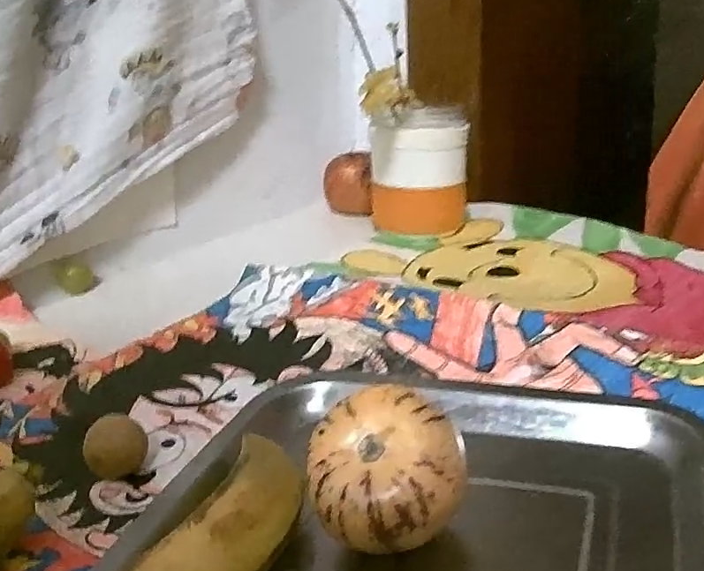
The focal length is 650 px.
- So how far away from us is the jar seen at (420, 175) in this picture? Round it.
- That's 52 cm.
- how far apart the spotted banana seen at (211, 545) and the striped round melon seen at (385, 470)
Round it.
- ~6 cm
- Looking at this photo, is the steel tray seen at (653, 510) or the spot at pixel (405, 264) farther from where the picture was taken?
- The spot at pixel (405, 264) is deeper.
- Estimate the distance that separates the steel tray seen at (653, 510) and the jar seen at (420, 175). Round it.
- Looks like 36 cm.
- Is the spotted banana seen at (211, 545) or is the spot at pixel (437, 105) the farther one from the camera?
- The spot at pixel (437, 105) is further away.
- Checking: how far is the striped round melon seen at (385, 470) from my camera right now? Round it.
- 19 cm.
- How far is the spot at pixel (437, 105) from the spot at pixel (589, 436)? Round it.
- They're about 35 cm apart.
